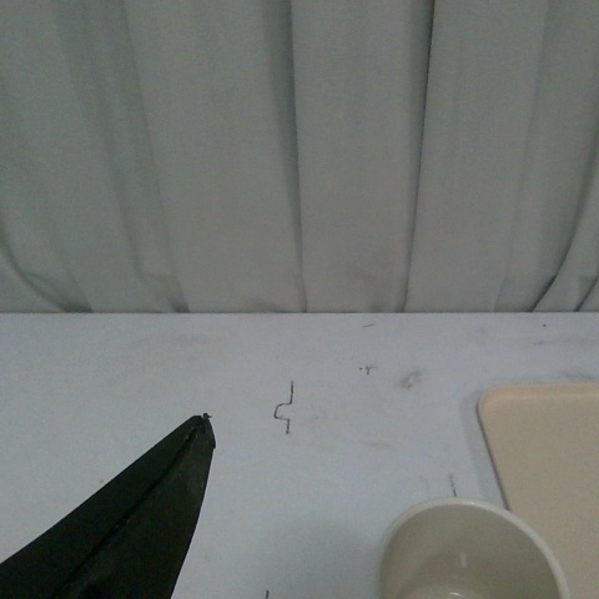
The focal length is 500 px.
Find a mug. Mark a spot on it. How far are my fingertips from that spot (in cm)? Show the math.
Where the fingertips would meet: pixel (402, 411), depth ≈ 10.2 cm
Mug: pixel (468, 552), depth ≈ 30.1 cm
Ahead = object depth - fingertip depth = 30.1 - 10.2 = 19.9 cm
Right of the fingertips ≈ 5.8 cm
Down from the fingertips ≈ 12.8 cm
Total distance = √(ahead² + right² + down²) = √(19.9² + 5.8² + 12.8²) = 24.4 cm
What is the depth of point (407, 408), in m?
0.470
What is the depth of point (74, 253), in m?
0.539
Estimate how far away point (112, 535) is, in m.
0.067
